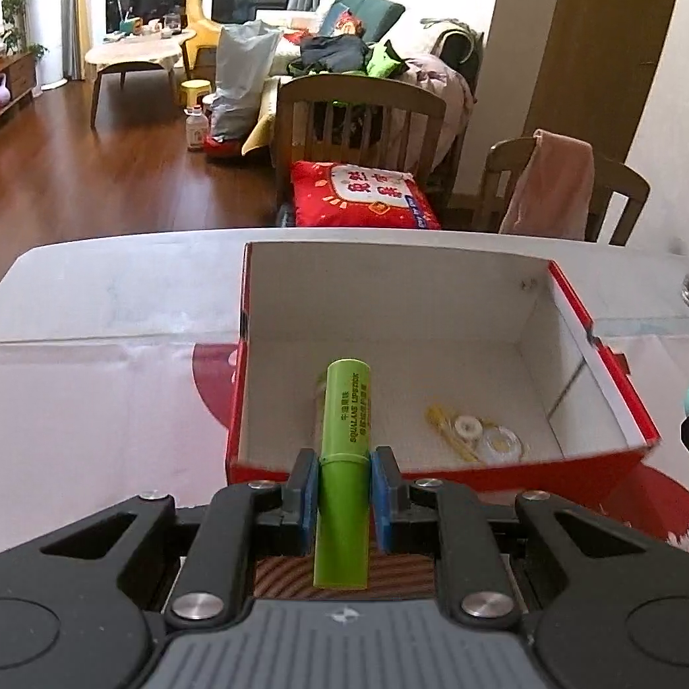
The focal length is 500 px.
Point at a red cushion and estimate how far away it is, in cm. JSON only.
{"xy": [332, 196], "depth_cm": 109.5}
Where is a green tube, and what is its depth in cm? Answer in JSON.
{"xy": [343, 529], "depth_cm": 12.8}
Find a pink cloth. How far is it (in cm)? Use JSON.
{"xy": [552, 193], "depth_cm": 101.6}
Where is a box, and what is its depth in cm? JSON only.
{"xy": [489, 335], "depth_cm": 48.1}
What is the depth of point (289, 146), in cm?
124.1
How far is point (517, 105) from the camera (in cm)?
196.6
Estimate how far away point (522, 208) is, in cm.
102.9
